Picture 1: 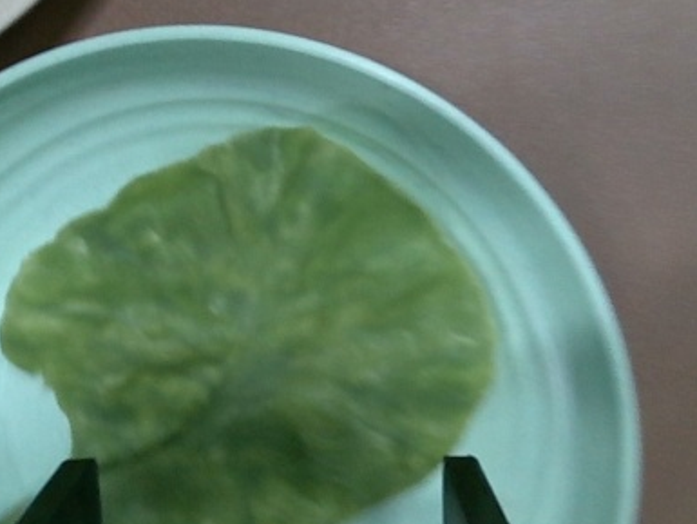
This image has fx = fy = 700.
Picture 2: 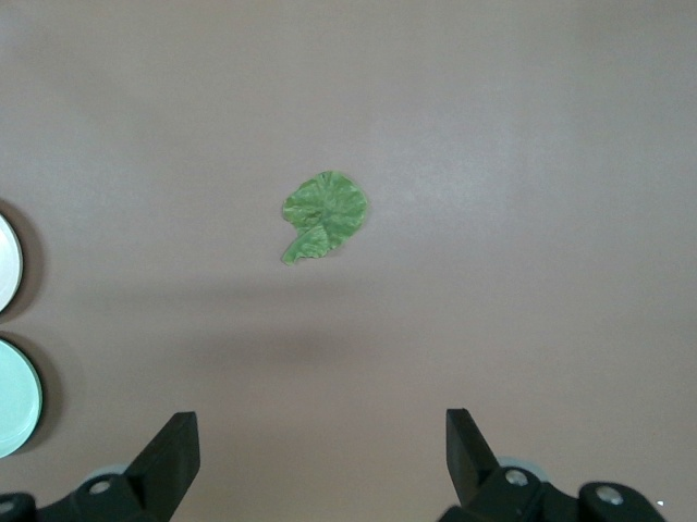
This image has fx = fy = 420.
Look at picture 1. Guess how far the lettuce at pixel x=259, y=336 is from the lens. It's roughly 16.8 cm from the lens.
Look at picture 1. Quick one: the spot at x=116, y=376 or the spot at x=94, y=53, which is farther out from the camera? Farther: the spot at x=116, y=376
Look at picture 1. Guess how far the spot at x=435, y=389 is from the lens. It's roughly 16.9 cm from the lens.
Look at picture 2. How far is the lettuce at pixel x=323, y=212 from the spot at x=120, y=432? Around 46.0 cm, point to point.
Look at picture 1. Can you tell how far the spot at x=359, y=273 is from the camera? Roughly 16.6 cm.
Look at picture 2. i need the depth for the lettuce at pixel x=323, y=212 60.3 cm.
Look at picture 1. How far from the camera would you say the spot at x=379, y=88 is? About 15.5 cm.
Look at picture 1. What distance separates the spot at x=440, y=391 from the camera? The camera is 16.9 cm from the spot at x=440, y=391.
